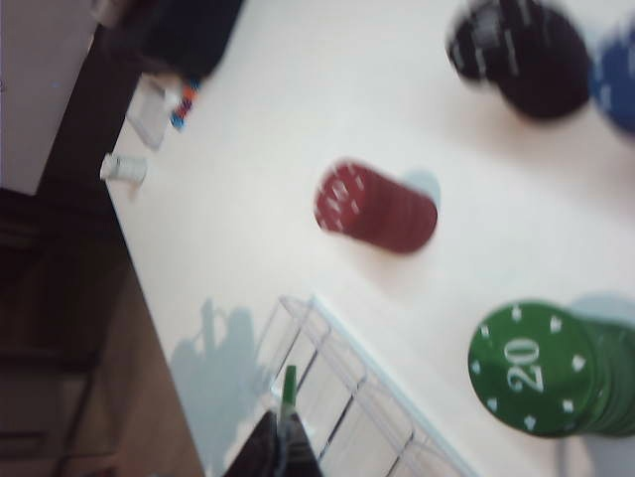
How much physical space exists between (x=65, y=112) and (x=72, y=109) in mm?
35

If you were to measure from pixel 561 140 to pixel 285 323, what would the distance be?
210 millimetres

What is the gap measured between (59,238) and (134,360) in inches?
57.29

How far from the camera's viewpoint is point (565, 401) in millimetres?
125

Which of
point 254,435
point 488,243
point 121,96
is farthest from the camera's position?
point 121,96

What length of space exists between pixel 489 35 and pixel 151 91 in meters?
0.672

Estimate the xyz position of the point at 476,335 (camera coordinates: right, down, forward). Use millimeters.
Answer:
(51, 33, 152)

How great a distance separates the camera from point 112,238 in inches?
122.86

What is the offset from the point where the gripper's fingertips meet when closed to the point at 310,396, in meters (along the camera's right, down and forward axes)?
(0.001, 0.063, 0.190)

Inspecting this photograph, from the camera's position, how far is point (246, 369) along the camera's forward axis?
35.0cm

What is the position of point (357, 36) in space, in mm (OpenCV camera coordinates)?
(26, -153, 346)

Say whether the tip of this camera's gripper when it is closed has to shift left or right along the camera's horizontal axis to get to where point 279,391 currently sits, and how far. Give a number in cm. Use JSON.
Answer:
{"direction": "left", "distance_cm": 2.1}

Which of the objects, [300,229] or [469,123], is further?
[300,229]

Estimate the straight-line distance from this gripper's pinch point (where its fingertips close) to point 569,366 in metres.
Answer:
0.084

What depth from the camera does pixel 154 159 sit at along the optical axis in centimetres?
67.8

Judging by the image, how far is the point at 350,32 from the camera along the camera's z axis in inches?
13.99

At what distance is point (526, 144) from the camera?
21.4 centimetres

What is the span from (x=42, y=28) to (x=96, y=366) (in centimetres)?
199.2

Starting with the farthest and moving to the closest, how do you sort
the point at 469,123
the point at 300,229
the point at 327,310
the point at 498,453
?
the point at 300,229, the point at 327,310, the point at 469,123, the point at 498,453

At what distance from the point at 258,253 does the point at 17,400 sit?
3063mm

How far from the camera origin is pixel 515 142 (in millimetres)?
218

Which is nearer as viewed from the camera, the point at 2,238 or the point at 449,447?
the point at 449,447

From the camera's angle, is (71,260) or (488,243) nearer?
(488,243)

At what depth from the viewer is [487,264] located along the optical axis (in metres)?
0.213

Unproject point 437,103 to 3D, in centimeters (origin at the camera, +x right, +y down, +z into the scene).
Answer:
(6.7, -7.8, 26.4)

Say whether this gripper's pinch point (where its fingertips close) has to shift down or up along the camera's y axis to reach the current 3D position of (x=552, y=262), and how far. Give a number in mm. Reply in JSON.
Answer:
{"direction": "up", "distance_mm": 26}

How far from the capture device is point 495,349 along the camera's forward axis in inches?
5.71
